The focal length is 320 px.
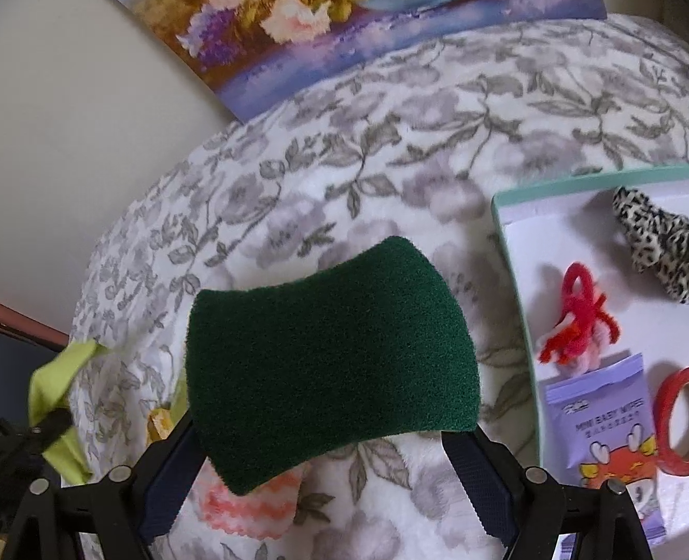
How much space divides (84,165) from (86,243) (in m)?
0.274

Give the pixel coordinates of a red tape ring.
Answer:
(687, 421)

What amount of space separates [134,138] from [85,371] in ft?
1.360

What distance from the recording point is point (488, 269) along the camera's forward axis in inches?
7.06

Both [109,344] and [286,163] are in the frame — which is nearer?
[286,163]

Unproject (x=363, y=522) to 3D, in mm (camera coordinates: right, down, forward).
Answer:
(14, 140, 146)

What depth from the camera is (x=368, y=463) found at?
0.532 ft

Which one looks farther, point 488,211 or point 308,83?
point 308,83

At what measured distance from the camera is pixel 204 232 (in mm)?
334

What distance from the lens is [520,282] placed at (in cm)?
16.5

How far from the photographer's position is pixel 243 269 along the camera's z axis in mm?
268

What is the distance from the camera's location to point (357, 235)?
23.3 centimetres

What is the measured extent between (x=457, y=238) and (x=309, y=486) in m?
0.185

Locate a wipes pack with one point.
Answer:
(604, 421)

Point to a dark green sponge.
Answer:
(329, 359)

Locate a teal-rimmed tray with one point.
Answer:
[521, 285]

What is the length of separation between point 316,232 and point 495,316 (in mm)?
150

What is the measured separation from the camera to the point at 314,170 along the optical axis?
26.4 cm

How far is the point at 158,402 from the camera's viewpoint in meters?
0.262

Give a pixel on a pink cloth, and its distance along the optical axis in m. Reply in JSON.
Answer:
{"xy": [252, 509], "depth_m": 0.142}

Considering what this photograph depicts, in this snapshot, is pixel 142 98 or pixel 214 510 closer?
pixel 214 510

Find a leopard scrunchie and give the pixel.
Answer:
(666, 250)

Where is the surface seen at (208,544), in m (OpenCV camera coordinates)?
(-0.110, 0.213, 0.175)
